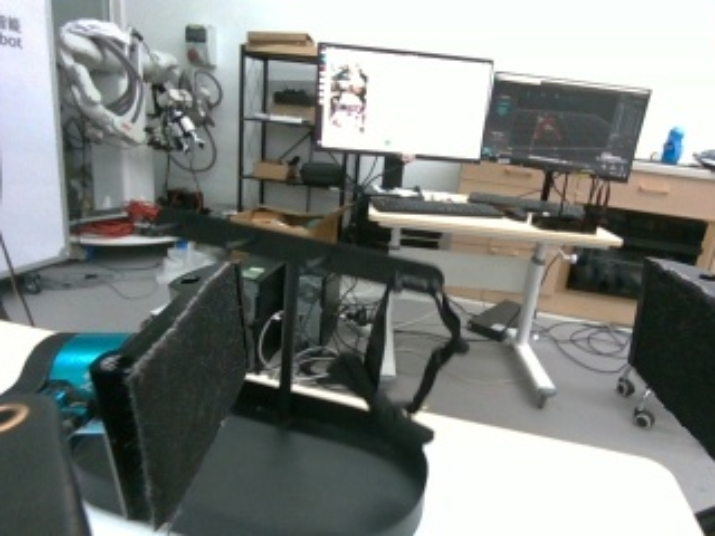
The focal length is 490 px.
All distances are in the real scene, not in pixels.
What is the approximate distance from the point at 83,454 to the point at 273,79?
3.252 metres

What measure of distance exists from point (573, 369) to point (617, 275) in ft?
2.546

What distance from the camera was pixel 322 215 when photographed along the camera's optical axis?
10.526 ft

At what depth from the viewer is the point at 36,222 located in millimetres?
2267

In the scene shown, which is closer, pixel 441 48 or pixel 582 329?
pixel 582 329

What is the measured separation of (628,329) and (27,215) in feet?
9.692

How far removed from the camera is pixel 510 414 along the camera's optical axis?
1658 millimetres

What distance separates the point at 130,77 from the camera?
2759 mm

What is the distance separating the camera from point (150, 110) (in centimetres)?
296.2

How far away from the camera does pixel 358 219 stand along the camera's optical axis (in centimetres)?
289.3

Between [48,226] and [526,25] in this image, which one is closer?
[48,226]

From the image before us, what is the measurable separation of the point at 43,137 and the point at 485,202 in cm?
191.7

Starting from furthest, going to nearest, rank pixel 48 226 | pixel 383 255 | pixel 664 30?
pixel 664 30, pixel 48 226, pixel 383 255

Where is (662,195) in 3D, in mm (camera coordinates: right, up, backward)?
(1493, 356, -2274)

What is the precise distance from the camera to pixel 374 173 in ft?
10.595

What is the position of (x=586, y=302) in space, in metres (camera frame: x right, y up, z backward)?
(1.228, -0.185, -2.525)

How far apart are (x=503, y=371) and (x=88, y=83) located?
7.896 ft

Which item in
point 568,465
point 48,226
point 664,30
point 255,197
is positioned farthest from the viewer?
point 255,197

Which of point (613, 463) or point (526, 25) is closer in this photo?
point (613, 463)

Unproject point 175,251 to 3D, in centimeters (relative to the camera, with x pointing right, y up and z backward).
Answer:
(-105.1, 9.8, -288.9)

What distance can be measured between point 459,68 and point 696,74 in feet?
5.805

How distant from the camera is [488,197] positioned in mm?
1848

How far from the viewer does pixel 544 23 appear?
2691mm
